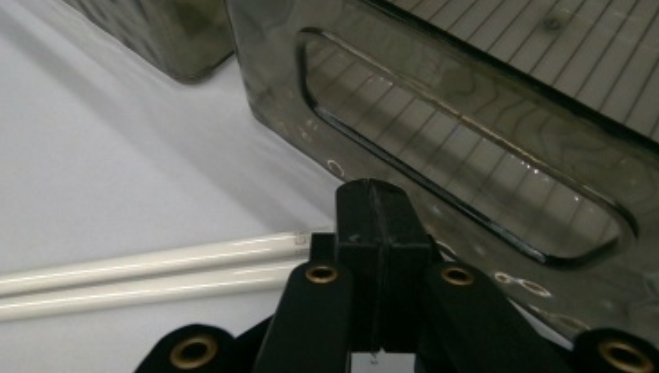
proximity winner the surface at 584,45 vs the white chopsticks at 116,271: the white chopsticks at 116,271
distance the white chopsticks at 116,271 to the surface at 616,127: 5.3 in
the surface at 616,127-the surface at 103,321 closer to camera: the surface at 616,127
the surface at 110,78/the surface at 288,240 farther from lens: the surface at 110,78
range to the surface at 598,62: 6.8 in
